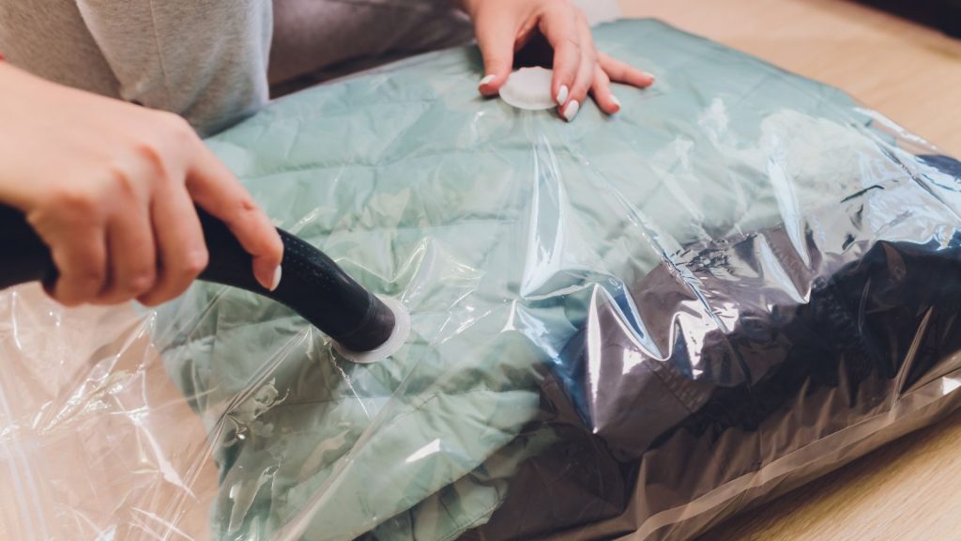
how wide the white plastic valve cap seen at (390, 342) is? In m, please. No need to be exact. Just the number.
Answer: 0.05
